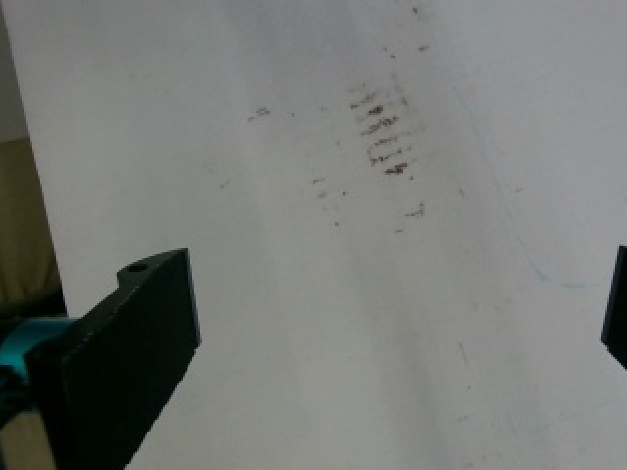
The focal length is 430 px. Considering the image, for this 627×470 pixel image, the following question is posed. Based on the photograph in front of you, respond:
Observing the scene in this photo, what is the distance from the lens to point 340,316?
0.922ft

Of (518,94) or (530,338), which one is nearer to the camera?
(530,338)

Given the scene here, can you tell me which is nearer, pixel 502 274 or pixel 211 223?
pixel 502 274

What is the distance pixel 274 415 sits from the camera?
274 millimetres

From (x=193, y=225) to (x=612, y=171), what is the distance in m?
0.29

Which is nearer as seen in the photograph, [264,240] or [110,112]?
[264,240]

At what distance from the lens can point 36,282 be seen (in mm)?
490

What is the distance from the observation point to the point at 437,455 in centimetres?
26.0

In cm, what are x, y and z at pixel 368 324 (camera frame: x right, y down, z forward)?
(3.6, 5.8, 27.8)

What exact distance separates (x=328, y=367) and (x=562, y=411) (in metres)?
0.15

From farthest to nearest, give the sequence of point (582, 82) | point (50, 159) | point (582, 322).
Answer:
point (50, 159) → point (582, 82) → point (582, 322)

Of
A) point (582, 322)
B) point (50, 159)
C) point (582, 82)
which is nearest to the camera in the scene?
point (582, 322)

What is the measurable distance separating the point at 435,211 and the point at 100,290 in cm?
23.0

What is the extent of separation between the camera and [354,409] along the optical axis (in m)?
0.27

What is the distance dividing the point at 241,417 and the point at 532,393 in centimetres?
18.5

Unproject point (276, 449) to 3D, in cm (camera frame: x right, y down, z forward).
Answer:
(-2.2, 13.3, 27.0)

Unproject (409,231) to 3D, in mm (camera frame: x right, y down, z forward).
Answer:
(65, -3, 286)

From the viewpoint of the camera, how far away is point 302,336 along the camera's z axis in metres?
0.28

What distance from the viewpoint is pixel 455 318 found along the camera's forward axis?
274mm

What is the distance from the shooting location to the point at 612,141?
0.28 m

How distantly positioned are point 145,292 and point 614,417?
0.30 metres

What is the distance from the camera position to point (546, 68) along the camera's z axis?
0.974ft

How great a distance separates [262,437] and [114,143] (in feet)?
0.73
